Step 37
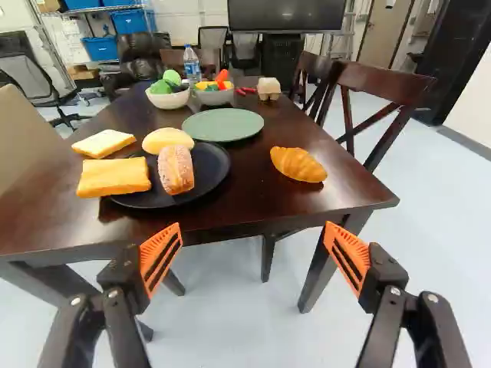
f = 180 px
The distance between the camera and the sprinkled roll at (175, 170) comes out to 320 mm.
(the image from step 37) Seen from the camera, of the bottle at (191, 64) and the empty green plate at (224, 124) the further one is the bottle.
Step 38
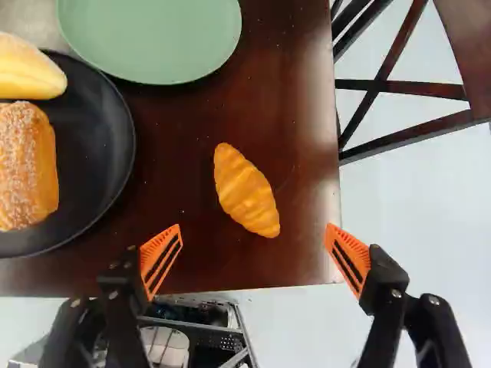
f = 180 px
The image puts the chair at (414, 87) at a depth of 399 mm.
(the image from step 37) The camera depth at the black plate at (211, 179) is 363 mm.
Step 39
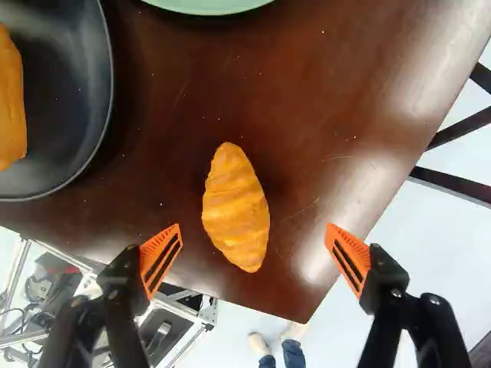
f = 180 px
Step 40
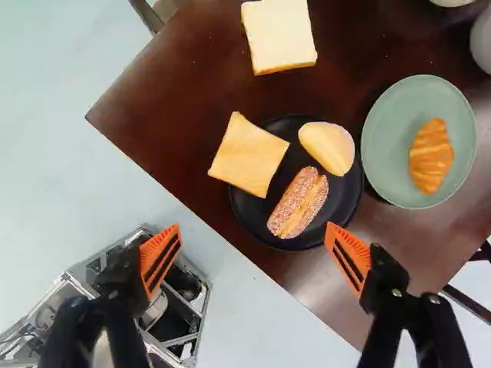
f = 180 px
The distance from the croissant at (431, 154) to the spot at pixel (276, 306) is 1173 mm.
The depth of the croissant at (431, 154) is 326 mm.
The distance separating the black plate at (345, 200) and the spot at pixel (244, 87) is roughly 282 mm.
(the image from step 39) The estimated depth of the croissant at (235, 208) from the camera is 163 mm.
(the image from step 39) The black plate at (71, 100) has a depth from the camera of 170 mm.
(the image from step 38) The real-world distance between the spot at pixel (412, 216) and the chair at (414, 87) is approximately 1143 mm.
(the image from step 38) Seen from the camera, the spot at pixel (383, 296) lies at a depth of 103 mm.
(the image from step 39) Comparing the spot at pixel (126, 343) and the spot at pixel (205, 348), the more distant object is the spot at pixel (205, 348).
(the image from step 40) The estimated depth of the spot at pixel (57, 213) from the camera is 957 mm.
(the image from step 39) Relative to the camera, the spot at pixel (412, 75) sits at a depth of 173 mm.
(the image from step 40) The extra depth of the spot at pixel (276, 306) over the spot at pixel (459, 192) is 784 mm.
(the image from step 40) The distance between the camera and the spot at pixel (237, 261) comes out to 1093 mm.
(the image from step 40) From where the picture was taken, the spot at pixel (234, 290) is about 1124 mm away.
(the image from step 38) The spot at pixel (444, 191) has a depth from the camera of 1285 mm.
